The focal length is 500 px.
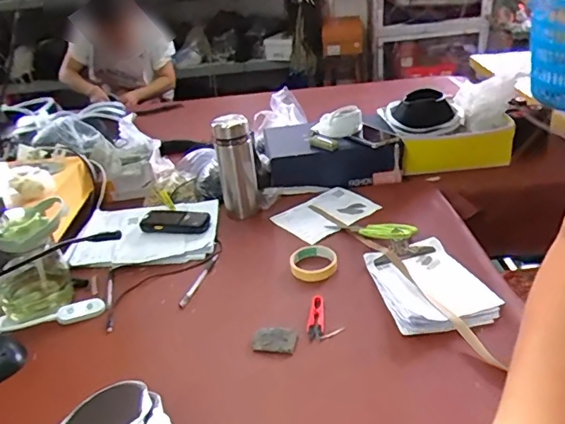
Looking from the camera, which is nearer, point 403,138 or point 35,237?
point 35,237

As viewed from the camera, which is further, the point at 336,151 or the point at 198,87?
the point at 198,87

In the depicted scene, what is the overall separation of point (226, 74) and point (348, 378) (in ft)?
7.240

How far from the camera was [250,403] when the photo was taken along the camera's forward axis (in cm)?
69.0

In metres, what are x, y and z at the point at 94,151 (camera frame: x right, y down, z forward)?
(-0.462, -0.149, 1.228)

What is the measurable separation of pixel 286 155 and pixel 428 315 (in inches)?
20.65

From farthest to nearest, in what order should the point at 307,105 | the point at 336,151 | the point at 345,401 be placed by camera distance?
the point at 307,105
the point at 336,151
the point at 345,401

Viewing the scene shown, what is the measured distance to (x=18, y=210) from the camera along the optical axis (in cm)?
89.6

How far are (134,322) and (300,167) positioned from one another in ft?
1.644

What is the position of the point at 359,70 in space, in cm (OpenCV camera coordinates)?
(38.0, -69.6, 244.9)

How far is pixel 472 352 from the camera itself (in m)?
0.712

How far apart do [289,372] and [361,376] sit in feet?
0.340

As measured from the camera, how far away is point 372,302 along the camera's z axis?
32.15 inches

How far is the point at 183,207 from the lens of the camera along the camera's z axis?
3.714ft

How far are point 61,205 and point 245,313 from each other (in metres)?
0.367

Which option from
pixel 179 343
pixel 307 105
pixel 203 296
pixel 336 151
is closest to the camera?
pixel 179 343

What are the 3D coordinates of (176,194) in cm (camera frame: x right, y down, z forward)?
(-25.0, -4.1, 117.4)

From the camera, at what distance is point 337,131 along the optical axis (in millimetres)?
1150

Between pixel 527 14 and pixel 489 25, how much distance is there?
18.2cm

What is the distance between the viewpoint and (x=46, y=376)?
0.777 m

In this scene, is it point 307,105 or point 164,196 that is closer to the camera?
point 164,196

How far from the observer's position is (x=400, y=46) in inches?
103.58

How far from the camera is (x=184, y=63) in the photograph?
2543 mm
